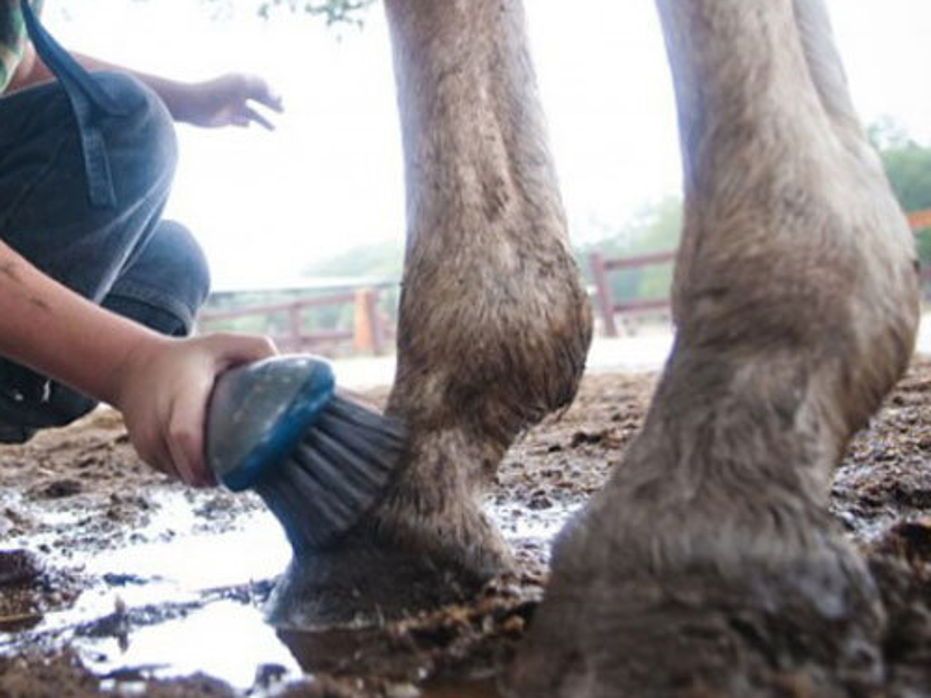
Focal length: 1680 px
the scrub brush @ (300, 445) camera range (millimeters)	919
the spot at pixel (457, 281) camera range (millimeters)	1029
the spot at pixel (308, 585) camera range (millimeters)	952
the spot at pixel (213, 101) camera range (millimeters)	1562
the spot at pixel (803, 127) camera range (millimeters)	884
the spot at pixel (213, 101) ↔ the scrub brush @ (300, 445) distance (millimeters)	714
